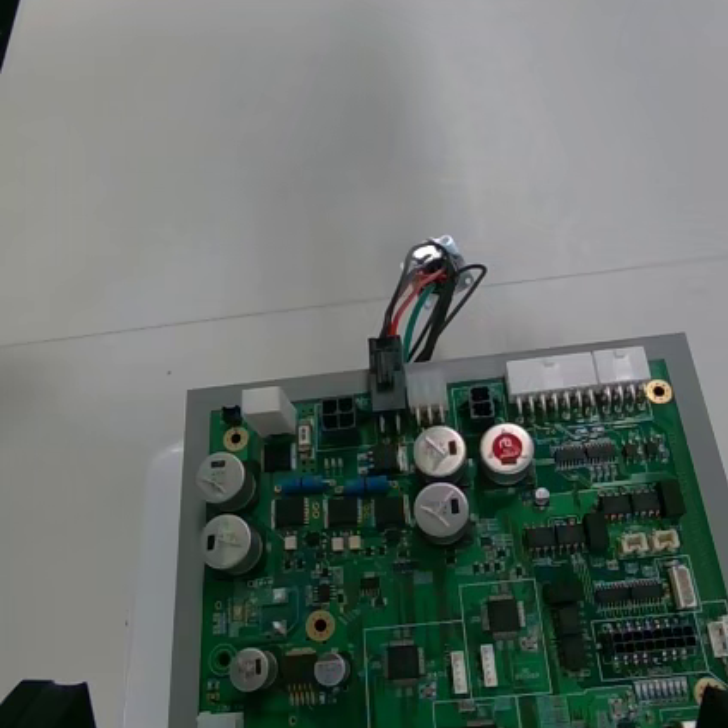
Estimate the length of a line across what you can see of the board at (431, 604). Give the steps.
Real size ≈ 17.5 cm
Edge pixels: (203, 621), (724, 583)
Apparent size = √((724 − 203)² + (621 − 583)²) = 522 px
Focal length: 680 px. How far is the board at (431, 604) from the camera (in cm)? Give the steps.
Distance from the camera = focal length × real size ÷ apparent size = 680 × 17.5 ÷ 522 = 22.8 cm
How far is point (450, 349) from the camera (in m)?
0.416
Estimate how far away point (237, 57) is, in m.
0.563
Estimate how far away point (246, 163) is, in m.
0.506
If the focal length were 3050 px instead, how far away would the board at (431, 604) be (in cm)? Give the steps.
Distance from the camera = focal length × real size ÷ apparent size = 3050 × 17.5 ÷ 522 = 102.3 cm
